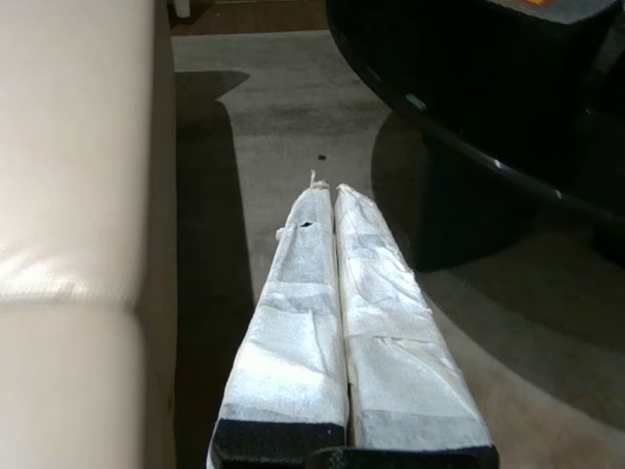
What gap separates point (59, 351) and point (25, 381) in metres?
0.028

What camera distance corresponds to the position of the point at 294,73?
1.385 metres

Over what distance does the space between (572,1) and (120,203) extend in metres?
0.691

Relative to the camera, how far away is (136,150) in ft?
1.616

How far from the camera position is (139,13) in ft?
2.164

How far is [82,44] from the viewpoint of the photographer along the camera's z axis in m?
0.586

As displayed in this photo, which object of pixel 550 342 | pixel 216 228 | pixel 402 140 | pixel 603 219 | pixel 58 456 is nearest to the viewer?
pixel 58 456

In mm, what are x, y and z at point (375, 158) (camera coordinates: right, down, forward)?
(140, -170, 1170)

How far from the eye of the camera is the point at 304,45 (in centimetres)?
149.1

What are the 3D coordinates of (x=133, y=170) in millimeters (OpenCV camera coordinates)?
(-169, -61, 475)

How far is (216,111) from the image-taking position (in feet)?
4.114

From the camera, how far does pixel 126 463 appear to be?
0.304m

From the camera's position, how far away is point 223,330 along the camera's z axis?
84.5 centimetres

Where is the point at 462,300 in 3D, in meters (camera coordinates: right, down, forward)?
(0.262, 0.117, 0.923)

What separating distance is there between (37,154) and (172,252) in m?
0.219

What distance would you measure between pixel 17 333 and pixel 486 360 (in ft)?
2.324

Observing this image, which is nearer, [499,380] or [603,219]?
[603,219]

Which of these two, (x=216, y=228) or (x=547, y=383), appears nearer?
(x=547, y=383)

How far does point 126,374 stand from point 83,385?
29 mm

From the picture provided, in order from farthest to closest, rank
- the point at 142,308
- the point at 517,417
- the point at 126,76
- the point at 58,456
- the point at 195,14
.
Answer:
the point at 195,14 > the point at 517,417 > the point at 126,76 > the point at 142,308 > the point at 58,456

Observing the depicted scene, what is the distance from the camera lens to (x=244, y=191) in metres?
1.070

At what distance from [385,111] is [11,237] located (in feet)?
3.404
